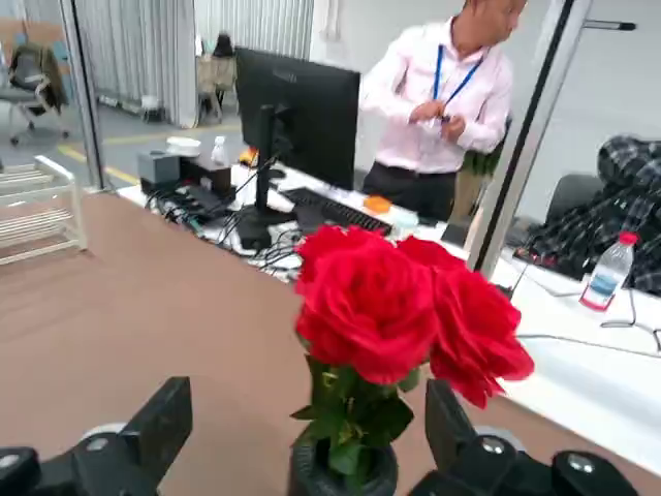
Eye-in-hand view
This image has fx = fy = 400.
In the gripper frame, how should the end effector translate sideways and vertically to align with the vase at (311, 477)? Left: 0.013 meters; down: 0.170 meters.
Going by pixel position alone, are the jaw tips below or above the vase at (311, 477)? Above.
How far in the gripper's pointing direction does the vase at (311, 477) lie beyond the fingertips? 0.174 meters.
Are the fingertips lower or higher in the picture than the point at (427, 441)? Higher.
